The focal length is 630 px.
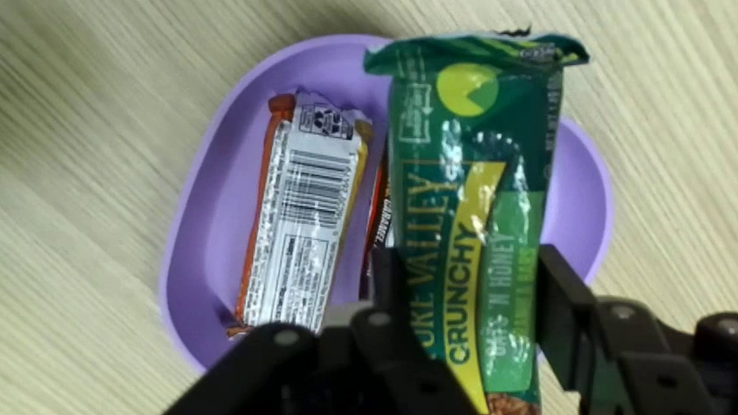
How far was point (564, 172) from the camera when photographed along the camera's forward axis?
294 mm

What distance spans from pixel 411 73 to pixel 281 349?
7.1cm

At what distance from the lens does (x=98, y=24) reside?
259 millimetres

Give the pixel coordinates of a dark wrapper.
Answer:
[379, 217]

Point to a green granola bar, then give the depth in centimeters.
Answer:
(469,201), 15.0 centimeters

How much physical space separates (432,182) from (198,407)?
7.7cm

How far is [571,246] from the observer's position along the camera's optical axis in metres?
0.30

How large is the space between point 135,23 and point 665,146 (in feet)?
0.80

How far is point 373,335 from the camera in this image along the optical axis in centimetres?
11.9

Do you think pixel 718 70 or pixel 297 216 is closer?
pixel 297 216

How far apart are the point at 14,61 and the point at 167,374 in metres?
0.17

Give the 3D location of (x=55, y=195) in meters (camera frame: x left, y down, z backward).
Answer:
(0.144, -0.006, -0.286)

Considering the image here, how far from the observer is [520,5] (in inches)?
10.64

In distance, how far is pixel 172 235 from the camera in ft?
0.87

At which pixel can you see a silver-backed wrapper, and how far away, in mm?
[301, 217], 267 mm

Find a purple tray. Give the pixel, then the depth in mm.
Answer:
[211,252], 300 mm

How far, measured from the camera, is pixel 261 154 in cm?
28.2

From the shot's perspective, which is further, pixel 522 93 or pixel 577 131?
pixel 577 131

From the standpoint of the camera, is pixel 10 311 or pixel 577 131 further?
pixel 10 311

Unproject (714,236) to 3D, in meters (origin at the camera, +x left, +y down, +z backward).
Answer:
(-0.174, 0.015, -0.324)

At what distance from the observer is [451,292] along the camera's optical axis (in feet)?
0.51
